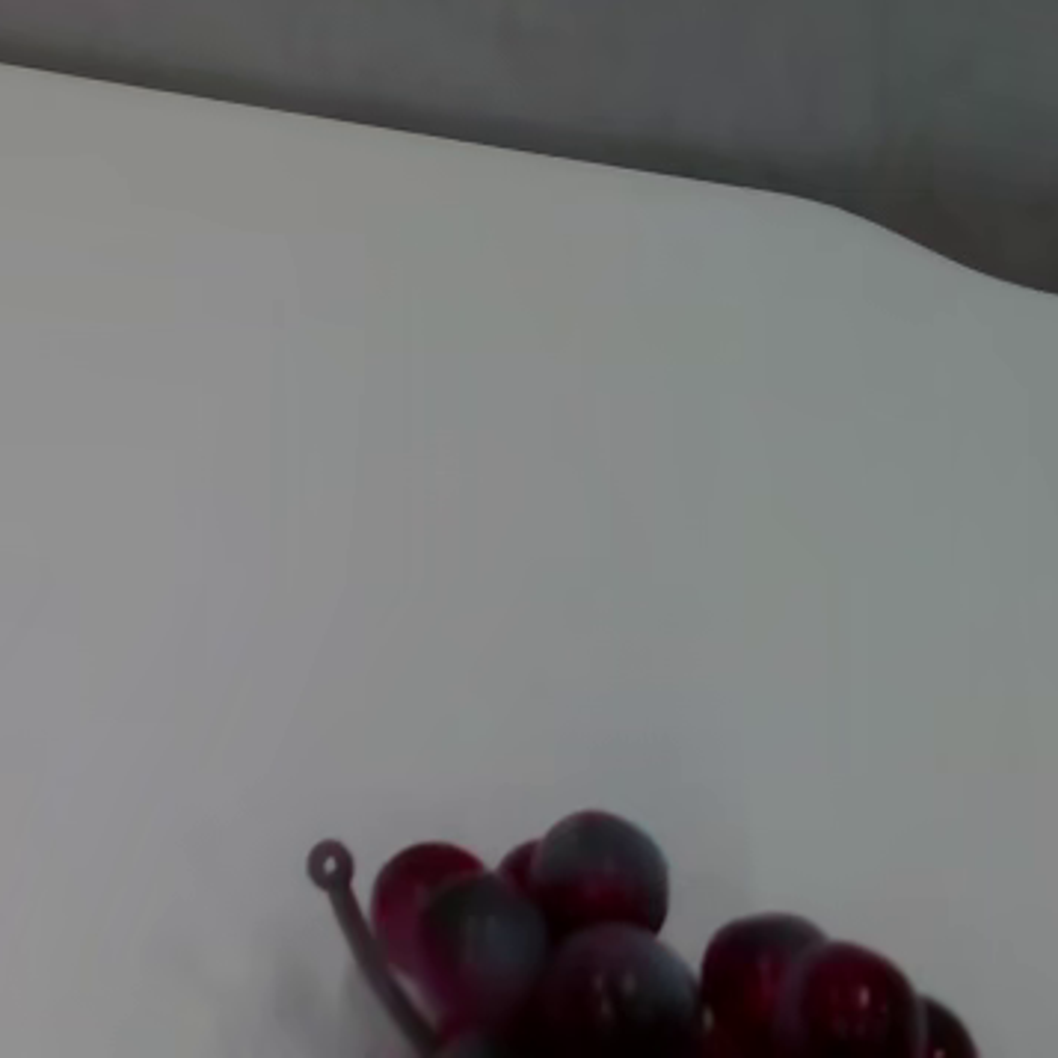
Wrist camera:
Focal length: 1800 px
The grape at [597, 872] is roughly 1.6 centimetres across.
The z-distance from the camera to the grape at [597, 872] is 22.2 centimetres.
